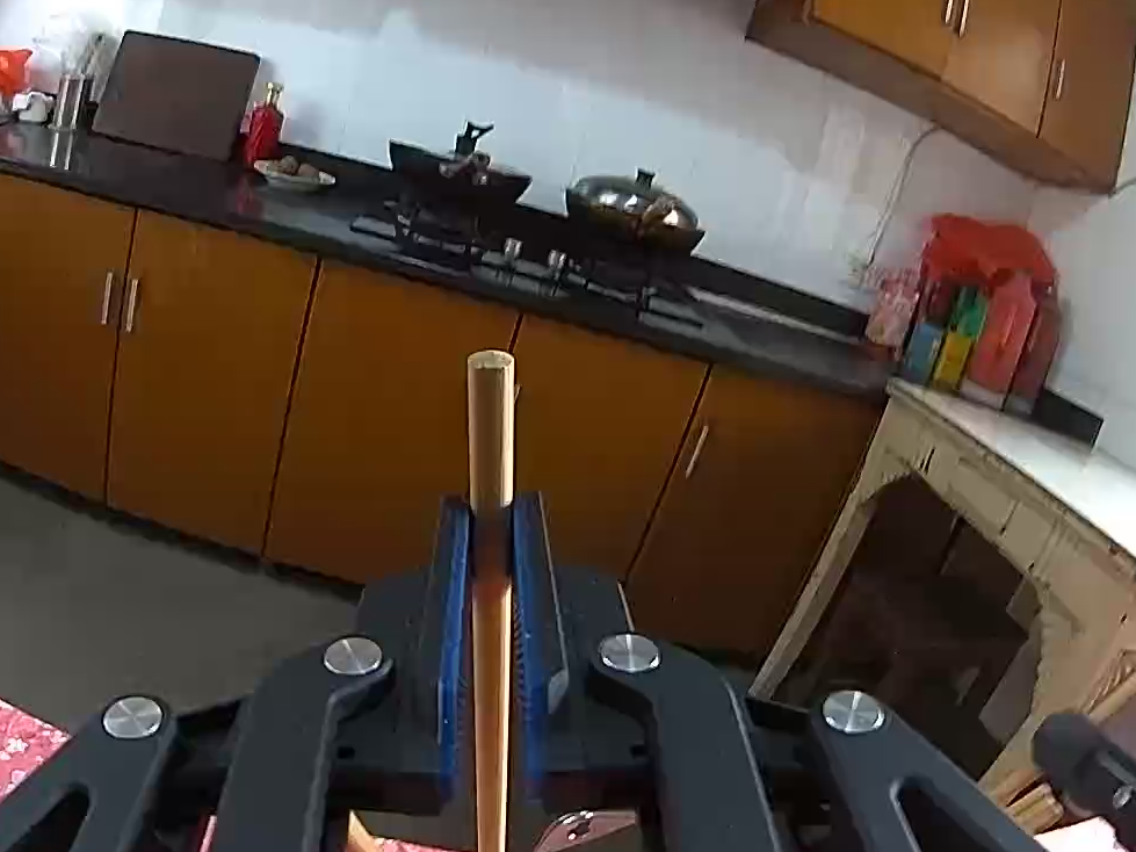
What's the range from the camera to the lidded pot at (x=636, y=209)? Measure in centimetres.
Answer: 143.7 cm.
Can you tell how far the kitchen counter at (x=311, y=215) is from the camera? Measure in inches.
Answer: 54.5 in.
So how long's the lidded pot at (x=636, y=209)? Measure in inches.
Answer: 11.5 in.
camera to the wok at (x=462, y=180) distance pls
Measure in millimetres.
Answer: 1369 mm.
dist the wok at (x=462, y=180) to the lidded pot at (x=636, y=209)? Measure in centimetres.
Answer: 36.2 cm.
